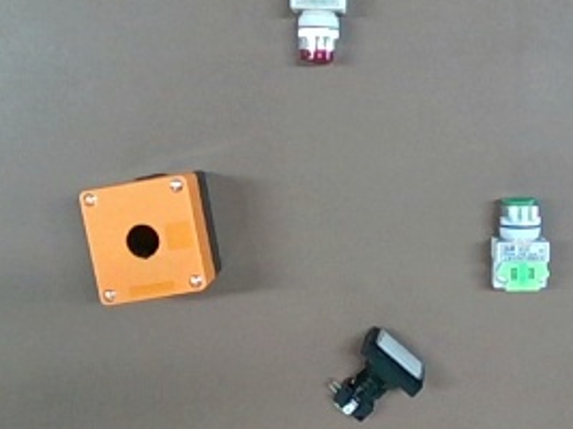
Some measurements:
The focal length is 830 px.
**Question:** Say the depth of the spot at pixel x=7, y=269. Give it in mm. Use a full sentence.
**Answer:** The scene depth at the spot at pixel x=7, y=269 is 625 millimeters.

**Question:** Say the depth of the spot at pixel x=305, y=172. Give it in mm. Use a full sentence.
**Answer:** The scene depth at the spot at pixel x=305, y=172 is 597 millimeters.

**Question:** Say the depth of the spot at pixel x=516, y=247. Give it in mm. Use a full sentence.
**Answer:** The scene depth at the spot at pixel x=516, y=247 is 565 millimeters.

